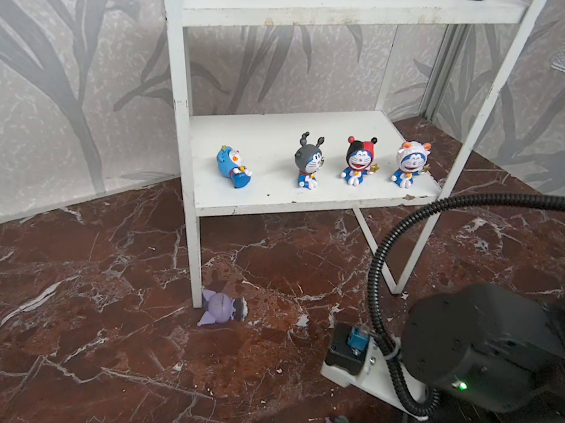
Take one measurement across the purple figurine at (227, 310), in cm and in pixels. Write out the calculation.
Real span ≈ 5.6 cm
Endpoints: (204, 307), (247, 313)
Span in the image = √((247 − 204)² + (313 − 307)²) = 43 px
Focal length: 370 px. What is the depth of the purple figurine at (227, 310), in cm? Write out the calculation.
Distance from the camera = focal length × real span / span in the image = 370 × 5.6 / 43 = 48.2 cm
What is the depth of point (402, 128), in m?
0.86
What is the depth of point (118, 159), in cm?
68.3
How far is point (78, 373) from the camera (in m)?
0.44
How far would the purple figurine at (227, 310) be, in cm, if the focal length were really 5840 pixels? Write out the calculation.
Distance from the camera = focal length × real span / span in the image = 5840 × 5.6 / 43 = 760.6 cm
